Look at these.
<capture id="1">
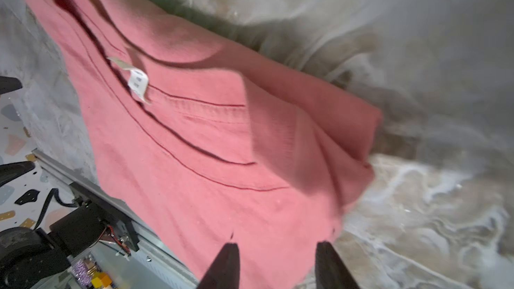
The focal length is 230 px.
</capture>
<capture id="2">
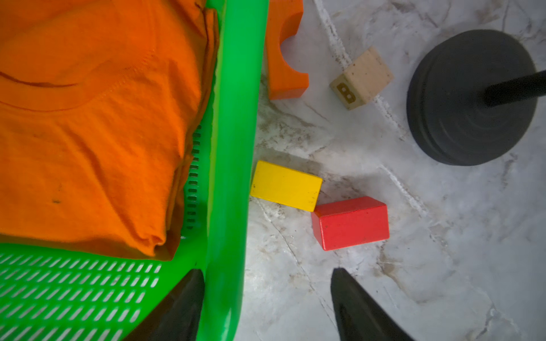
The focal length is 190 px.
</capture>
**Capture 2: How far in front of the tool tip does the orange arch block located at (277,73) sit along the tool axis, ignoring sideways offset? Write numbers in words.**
nine centimetres

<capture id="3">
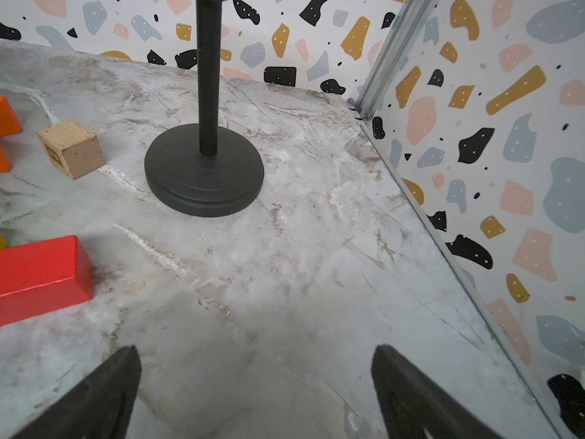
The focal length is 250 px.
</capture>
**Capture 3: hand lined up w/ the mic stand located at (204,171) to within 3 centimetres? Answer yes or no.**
no

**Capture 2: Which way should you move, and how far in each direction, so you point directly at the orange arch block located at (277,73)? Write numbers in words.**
zero centimetres right, then eight centimetres up

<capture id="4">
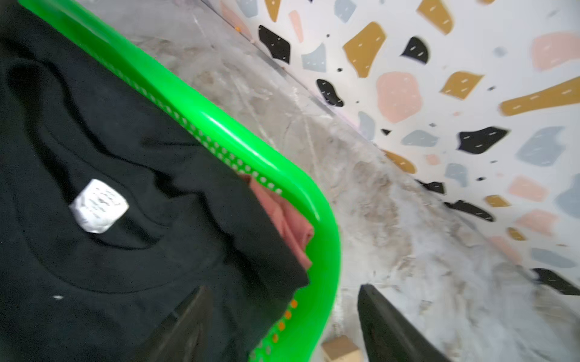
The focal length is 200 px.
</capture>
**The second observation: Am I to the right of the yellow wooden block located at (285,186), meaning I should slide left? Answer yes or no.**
no

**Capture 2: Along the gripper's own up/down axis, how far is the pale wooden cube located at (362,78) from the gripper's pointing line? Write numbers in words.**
eight centimetres up

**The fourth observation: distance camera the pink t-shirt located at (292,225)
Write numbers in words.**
fourteen centimetres

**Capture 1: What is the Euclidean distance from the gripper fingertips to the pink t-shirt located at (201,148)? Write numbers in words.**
nine centimetres

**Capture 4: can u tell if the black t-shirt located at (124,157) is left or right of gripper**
left

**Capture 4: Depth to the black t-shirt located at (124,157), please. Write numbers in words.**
fourteen centimetres

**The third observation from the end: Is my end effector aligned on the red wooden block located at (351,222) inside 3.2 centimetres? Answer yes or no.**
no

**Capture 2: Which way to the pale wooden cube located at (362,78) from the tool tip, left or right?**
right

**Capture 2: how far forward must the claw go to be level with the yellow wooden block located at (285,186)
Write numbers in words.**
eight centimetres

